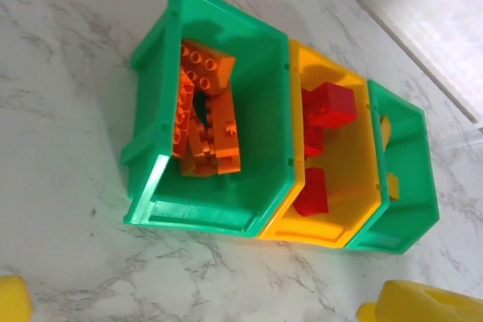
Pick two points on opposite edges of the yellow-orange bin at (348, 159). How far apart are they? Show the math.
Real size ≈ 18.1 cm
Opposite edges: (315, 244), (344, 67)
Size in the image = sqrt((344 - 315)^2 + (244 - 67)^2) = 179 px
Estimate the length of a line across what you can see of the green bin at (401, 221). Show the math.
Real size ≈ 18.2 cm
Opposite edges: (389, 252), (409, 103)
Size in the image = sqrt((409 - 389)^2 + (252 - 103)^2) = 150 px
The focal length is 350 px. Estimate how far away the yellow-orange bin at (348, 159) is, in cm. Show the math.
Distance from the camera = focal length * real size / size in the image = 350 * 18.1 / 179 = 35.4 cm
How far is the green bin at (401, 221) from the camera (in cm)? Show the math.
Distance from the camera = focal length * real size / size in the image = 350 * 18.2 / 150 = 42.5 cm
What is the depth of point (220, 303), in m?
0.308
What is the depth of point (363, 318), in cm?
24.5
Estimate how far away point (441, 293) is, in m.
0.085
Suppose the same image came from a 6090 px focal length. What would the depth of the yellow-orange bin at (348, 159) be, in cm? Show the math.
Distance from the camera = focal length * real size / size in the image = 6090 * 18.1 / 179 = 615.8 cm
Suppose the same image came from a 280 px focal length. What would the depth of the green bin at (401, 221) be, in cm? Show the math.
Distance from the camera = focal length * real size / size in the image = 280 * 18.2 / 150 = 34.0 cm
